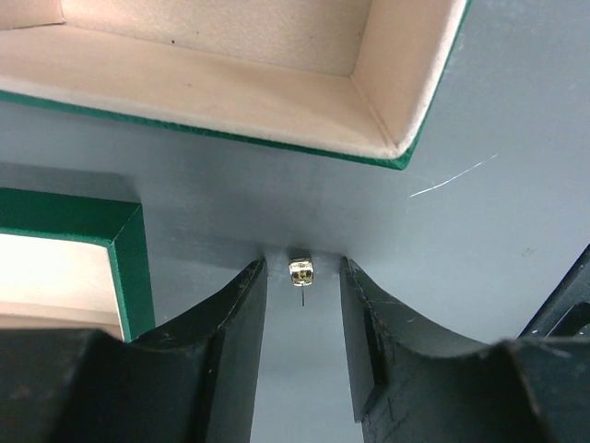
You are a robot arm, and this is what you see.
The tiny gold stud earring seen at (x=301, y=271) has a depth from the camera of 14.8 centimetres.
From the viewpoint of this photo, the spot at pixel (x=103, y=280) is 14.9 centimetres away.
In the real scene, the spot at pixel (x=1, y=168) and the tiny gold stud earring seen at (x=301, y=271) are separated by 11.6 centimetres, point to point.
